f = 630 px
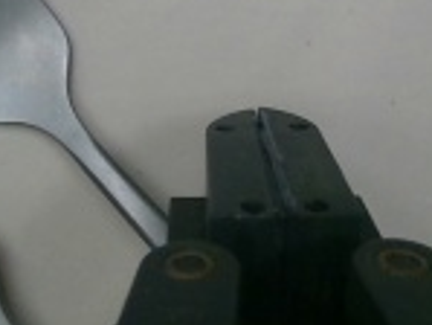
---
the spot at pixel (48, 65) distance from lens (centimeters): 11.1
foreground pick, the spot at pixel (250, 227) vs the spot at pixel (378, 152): spot at pixel (250, 227)
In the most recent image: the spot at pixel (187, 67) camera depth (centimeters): 11.4
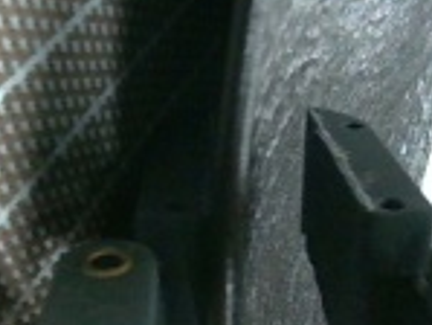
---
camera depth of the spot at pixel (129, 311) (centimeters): 6.1
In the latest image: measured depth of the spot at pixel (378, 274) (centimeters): 7.5
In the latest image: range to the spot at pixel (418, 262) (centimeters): 7.5
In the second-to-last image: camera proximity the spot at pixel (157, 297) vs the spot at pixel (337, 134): spot at pixel (157, 297)
